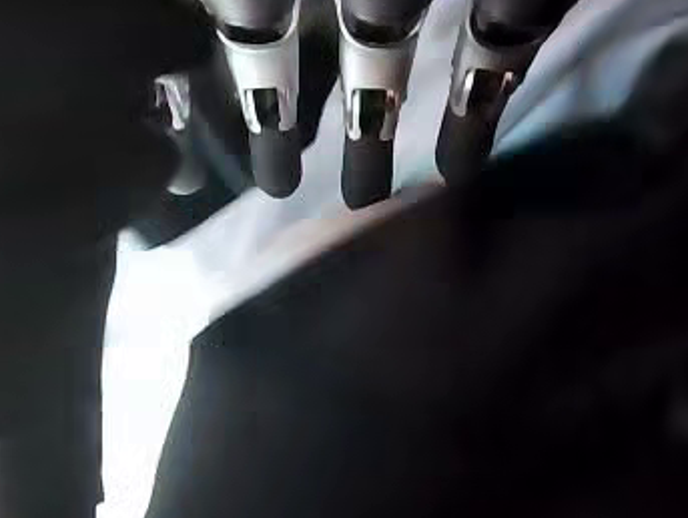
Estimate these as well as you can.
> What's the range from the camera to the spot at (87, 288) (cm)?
6 cm
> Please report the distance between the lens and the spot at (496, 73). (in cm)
13 cm
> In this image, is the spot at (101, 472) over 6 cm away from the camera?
yep
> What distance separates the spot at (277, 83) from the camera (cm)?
14 cm
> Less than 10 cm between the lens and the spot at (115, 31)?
yep
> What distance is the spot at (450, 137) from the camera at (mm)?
151 mm
